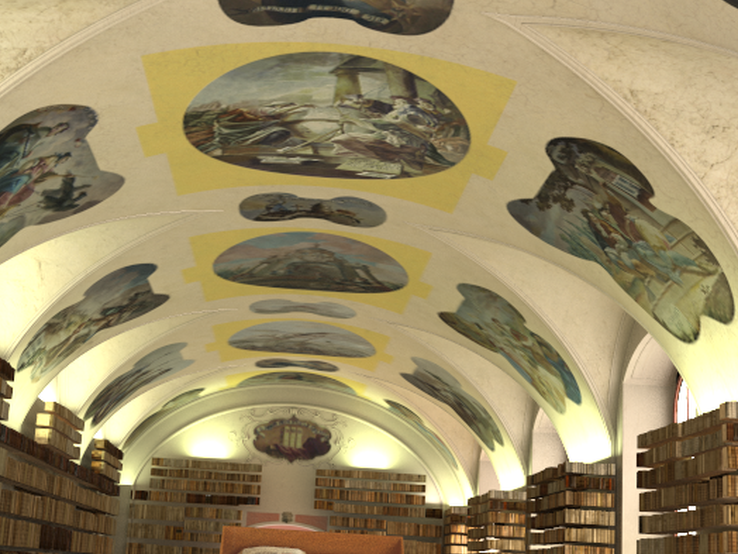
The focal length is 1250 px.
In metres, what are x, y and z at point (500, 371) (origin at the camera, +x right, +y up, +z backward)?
(3.04, -2.19, -29.06)

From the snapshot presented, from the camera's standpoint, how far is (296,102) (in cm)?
1584

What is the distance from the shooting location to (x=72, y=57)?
13.4 metres

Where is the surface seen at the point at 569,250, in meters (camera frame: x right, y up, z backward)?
(2.91, 0.39, -18.27)

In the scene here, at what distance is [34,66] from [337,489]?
86.9ft

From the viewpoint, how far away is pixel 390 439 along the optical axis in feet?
129

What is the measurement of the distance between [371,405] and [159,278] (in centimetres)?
1704

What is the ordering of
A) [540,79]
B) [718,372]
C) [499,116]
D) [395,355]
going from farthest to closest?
1. [395,355]
2. [718,372]
3. [499,116]
4. [540,79]

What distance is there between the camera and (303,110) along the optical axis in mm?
16133

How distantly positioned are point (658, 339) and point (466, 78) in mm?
5688

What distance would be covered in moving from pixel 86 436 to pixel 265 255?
35.4ft

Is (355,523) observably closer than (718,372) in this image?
No

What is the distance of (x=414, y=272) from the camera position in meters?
23.3

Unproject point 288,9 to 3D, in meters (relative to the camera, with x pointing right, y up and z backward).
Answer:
(-0.86, 2.83, -13.22)

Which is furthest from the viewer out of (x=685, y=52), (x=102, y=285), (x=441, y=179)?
(x=102, y=285)

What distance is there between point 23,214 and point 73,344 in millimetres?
7933

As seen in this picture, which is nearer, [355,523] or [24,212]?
[24,212]

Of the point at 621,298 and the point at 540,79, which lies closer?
the point at 540,79

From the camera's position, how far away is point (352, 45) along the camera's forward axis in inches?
555

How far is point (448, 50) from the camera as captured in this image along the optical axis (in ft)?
45.4

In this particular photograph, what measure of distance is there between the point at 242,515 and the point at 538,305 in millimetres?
19497

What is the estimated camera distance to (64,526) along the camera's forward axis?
100.0 ft

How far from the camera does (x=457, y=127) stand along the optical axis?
15943mm
